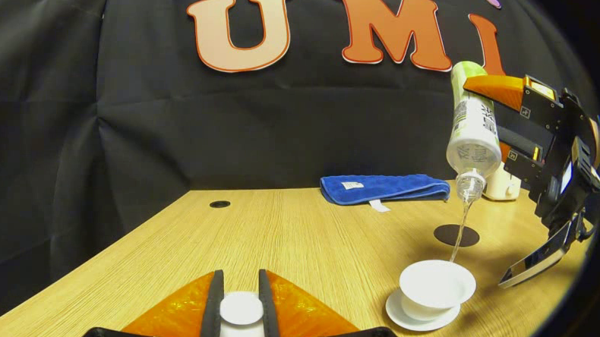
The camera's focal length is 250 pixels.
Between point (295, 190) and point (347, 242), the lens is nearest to point (347, 242).
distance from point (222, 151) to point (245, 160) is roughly 0.078 metres
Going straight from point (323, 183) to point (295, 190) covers 0.097 metres.
